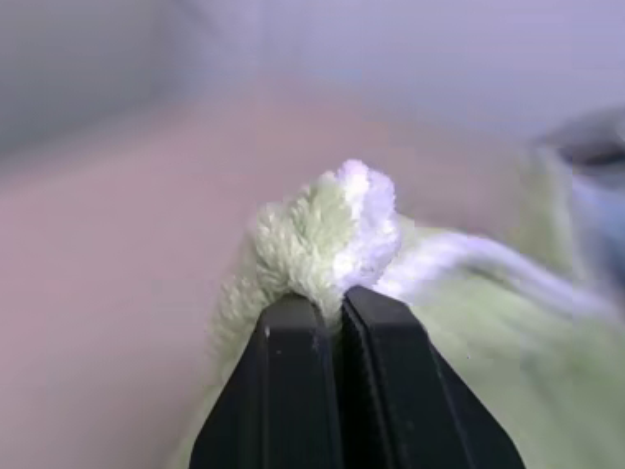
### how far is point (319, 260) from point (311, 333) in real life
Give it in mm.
21 millimeters

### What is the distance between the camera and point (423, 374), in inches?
2.8 inches

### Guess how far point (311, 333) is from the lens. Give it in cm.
7.6 centimeters

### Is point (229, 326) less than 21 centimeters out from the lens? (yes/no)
Yes

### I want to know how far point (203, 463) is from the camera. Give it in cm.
6.3 centimeters

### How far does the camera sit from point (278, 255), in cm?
9.7 centimeters

